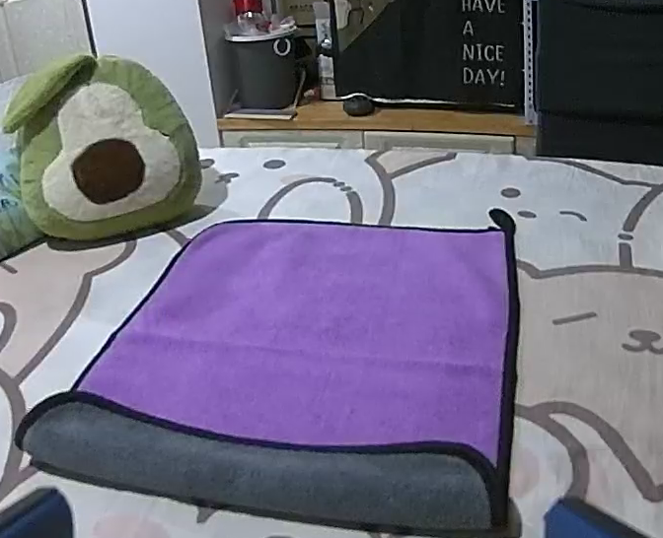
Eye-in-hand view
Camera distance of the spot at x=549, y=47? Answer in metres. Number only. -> 1.255
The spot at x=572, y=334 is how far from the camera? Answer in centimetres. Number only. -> 50.9
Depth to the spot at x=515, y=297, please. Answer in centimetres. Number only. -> 54.9
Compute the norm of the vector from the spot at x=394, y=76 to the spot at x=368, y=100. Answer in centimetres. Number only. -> 11.9
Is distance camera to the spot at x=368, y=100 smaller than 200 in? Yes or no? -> Yes.
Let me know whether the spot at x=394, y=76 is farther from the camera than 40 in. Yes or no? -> Yes.
